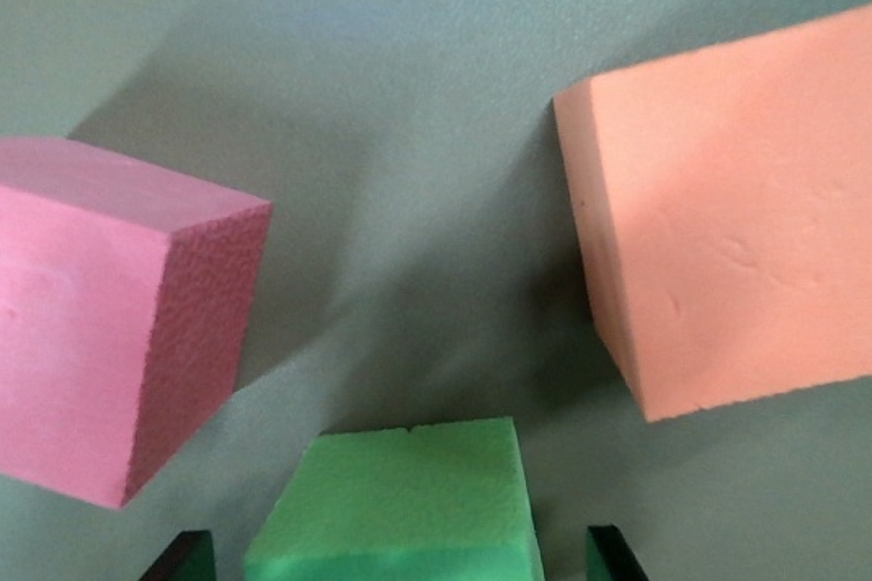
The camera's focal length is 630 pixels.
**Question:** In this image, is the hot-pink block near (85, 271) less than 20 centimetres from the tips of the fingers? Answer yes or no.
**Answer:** Yes

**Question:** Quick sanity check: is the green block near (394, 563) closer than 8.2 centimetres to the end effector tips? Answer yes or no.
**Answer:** Yes

